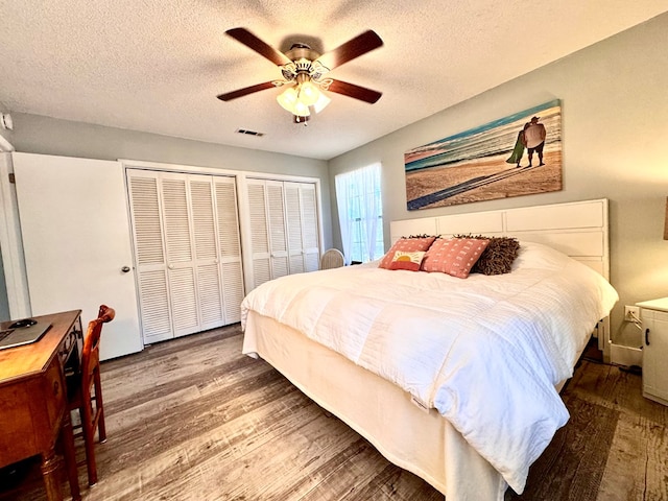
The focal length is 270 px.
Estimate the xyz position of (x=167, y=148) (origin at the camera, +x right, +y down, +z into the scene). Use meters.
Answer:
(-1.93, -1.18, 3.14)

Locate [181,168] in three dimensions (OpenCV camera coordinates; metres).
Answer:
(-1.80, -0.96, 3.18)

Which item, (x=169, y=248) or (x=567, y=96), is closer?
(x=567, y=96)

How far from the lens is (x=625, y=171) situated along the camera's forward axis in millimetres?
1937

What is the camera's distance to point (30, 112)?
245 cm

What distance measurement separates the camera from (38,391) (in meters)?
0.92

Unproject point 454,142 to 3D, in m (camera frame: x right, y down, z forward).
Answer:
(1.25, -1.12, 2.80)

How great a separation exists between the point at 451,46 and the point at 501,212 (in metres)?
1.45

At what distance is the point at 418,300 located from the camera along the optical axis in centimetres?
138

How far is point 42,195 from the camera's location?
2.39 m

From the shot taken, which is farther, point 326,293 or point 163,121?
point 163,121

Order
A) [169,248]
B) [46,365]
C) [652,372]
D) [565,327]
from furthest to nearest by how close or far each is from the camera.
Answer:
[169,248] → [652,372] → [565,327] → [46,365]

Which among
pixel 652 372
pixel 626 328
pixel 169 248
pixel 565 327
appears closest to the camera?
pixel 565 327

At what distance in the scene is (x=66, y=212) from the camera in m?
2.49

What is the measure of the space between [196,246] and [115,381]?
5.16 feet

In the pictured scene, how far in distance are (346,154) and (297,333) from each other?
3155 mm

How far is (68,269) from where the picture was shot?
249cm

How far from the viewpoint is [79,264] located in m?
2.54

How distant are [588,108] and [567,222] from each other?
34.0 inches

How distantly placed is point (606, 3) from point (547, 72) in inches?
24.5

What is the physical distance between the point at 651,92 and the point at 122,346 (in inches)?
189

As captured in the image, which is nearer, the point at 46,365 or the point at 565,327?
the point at 46,365

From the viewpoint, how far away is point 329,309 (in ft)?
5.02
